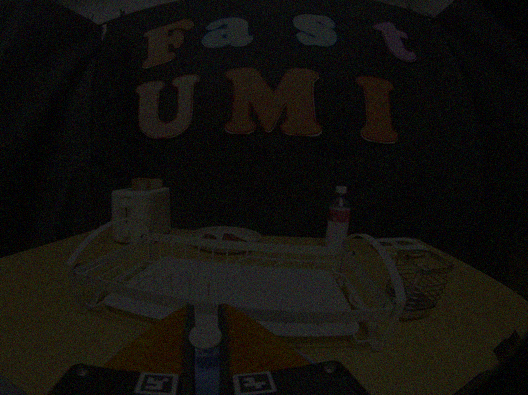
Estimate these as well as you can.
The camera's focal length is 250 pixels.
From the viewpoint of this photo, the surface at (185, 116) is 90.1 cm away.
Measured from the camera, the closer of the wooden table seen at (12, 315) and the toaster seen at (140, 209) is the wooden table.
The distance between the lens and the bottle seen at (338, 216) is 64.3 cm.
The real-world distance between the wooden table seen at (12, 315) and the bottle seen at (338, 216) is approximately 70.9 cm.
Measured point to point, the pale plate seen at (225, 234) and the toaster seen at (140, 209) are 27.5 cm apart.
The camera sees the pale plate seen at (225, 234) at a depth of 74.9 cm.
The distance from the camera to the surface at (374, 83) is 82.8 cm.
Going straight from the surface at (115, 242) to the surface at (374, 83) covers 110.8 cm.
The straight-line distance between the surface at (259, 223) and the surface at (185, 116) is 54.6 cm.
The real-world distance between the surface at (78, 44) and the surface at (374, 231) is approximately 158.2 cm.
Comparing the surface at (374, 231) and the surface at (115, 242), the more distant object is the surface at (374, 231).
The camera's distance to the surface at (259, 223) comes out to 90.8 cm.
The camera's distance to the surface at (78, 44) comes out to 72.4 cm.
